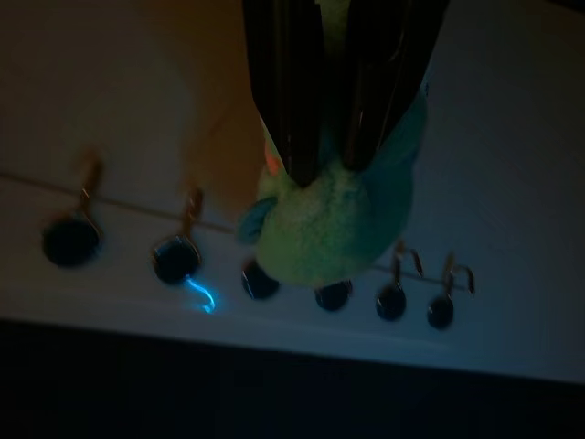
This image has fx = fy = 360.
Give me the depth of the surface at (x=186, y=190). 0.153 m
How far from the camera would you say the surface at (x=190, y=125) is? 0.151 m
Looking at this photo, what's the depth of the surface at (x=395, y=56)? 0.067 m
